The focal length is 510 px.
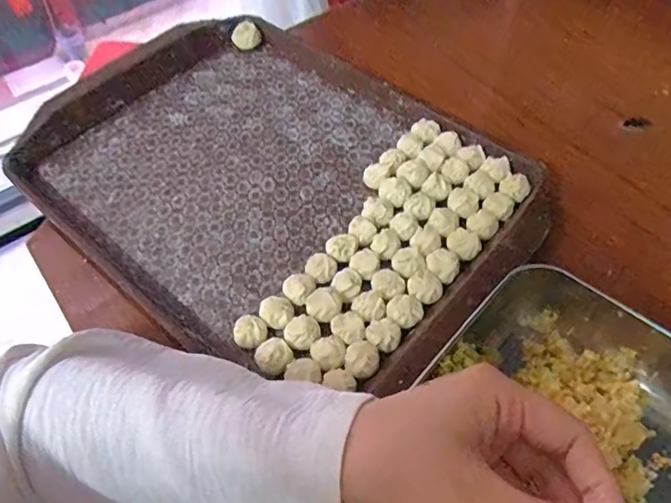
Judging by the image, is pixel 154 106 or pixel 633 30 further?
pixel 633 30

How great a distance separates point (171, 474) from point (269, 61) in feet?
1.40

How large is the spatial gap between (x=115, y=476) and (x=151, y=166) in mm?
277

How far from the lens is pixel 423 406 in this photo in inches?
8.72

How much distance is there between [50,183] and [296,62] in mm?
268

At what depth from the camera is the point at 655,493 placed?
0.30 m

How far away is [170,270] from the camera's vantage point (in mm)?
392

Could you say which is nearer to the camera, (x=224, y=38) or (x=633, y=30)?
(x=224, y=38)

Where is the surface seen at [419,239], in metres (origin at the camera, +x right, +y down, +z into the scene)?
(0.064, -0.009, 0.390)

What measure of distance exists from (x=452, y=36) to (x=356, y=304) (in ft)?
1.70

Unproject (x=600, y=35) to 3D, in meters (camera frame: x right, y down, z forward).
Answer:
(0.420, -0.342, 0.820)

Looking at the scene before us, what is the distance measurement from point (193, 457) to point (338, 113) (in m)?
0.35

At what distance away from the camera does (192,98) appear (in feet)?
1.66

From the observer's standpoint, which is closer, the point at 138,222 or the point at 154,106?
the point at 138,222

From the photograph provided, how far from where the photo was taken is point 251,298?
38.0cm

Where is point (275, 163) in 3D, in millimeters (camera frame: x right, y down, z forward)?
(-53, -79, 454)

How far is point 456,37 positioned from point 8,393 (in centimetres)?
68.4

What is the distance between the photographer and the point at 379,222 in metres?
0.40

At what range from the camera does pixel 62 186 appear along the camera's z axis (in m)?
0.45

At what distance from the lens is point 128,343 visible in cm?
32.9

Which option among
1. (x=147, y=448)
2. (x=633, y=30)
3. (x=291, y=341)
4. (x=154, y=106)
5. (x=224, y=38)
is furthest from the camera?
(x=633, y=30)

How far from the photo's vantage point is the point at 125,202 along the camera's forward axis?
430 mm

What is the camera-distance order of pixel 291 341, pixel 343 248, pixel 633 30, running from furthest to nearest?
1. pixel 633 30
2. pixel 343 248
3. pixel 291 341
